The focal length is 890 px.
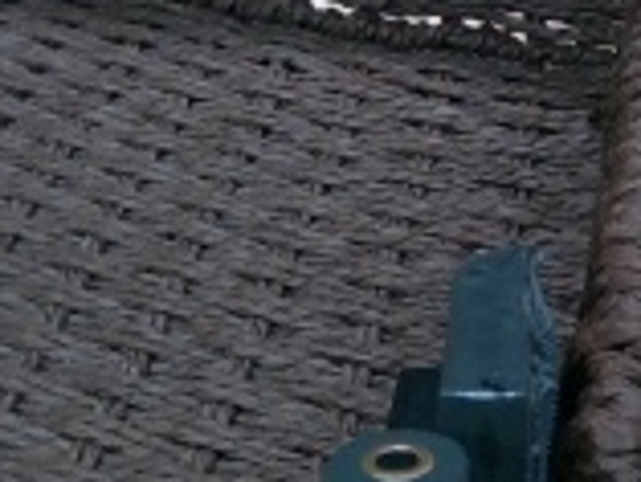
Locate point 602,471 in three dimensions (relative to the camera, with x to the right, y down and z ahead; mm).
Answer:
(26, 21, 78)

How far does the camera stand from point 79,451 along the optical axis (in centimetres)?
19.8

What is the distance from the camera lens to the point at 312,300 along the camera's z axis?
8.27 inches

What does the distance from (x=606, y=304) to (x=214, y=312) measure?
0.136m

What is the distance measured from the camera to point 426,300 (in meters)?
0.203

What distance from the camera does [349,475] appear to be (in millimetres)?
69

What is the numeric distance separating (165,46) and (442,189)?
3.91 inches

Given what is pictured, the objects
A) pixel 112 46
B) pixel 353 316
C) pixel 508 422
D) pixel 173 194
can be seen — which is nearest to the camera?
pixel 508 422

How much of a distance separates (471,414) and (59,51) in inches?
9.17

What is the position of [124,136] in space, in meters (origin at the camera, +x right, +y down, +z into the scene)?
(-0.050, -0.028, 0.254)

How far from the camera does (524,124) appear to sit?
227 millimetres

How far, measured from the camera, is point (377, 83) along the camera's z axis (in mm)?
248

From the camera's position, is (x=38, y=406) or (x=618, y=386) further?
(x=38, y=406)

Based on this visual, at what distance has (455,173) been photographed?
0.735ft

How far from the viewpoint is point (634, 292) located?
0.089 m

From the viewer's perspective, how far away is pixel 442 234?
0.213 metres

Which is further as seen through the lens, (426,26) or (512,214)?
(426,26)

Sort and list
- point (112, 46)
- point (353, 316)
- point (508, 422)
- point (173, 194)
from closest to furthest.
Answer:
1. point (508, 422)
2. point (353, 316)
3. point (173, 194)
4. point (112, 46)

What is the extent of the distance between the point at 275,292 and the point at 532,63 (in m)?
0.094

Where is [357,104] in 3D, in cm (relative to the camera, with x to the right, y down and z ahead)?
(1.1, -3.7, 24.5)

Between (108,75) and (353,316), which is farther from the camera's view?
(108,75)

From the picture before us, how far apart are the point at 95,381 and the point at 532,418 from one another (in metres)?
0.150

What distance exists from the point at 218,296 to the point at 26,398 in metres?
0.045
